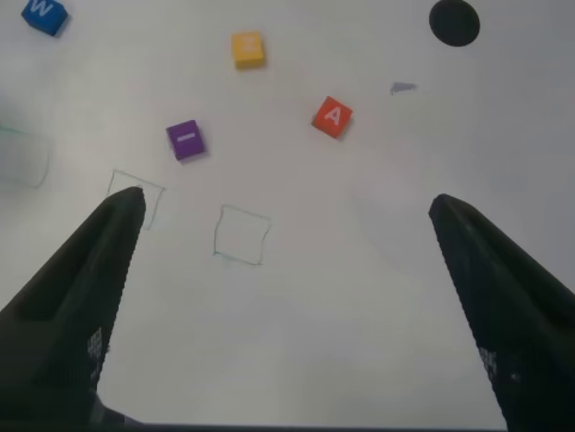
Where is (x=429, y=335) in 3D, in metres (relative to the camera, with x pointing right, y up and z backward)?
(0.138, -0.117, -0.391)

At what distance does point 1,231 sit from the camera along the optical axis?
1.122 feet

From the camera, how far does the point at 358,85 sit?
0.421 meters

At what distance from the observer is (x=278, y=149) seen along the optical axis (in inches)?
15.59

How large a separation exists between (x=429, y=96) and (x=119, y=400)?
0.434 metres

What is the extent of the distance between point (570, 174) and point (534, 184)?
0.045 metres

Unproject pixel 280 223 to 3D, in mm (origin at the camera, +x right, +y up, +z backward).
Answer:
(-7, -8, -385)

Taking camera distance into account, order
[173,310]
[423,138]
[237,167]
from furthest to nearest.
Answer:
[423,138] > [237,167] > [173,310]

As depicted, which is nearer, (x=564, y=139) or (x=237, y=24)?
(x=237, y=24)

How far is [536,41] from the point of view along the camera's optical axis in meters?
0.463

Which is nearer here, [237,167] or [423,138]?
[237,167]

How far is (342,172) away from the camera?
0.403 m

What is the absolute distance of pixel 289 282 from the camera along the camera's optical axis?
37.7 cm

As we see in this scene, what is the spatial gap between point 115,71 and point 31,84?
3.27 inches

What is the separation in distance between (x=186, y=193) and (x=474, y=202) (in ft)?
0.976

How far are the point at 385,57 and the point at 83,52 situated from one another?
0.317 metres

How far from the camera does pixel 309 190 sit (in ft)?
1.295

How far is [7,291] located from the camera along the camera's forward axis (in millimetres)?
335

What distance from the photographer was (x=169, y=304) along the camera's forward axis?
35.6 cm

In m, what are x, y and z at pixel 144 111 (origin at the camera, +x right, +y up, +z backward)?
(-0.144, 0.105, -0.380)

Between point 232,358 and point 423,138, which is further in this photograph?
point 423,138

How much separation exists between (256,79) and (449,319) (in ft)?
1.020

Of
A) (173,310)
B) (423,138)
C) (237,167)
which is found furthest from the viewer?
(423,138)
